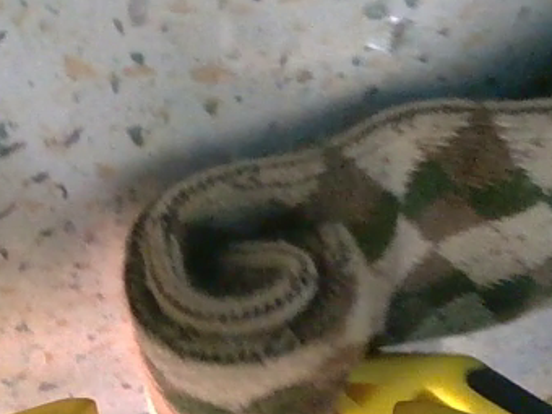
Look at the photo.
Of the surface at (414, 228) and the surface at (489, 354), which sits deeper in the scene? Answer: The surface at (489, 354)
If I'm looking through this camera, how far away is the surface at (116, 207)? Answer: 9.1 cm
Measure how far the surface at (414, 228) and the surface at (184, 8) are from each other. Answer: 6.1 cm
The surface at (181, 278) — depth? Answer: 8.6 cm
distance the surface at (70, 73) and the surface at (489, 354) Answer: 19.1 cm
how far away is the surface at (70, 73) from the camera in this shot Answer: 7.2 cm
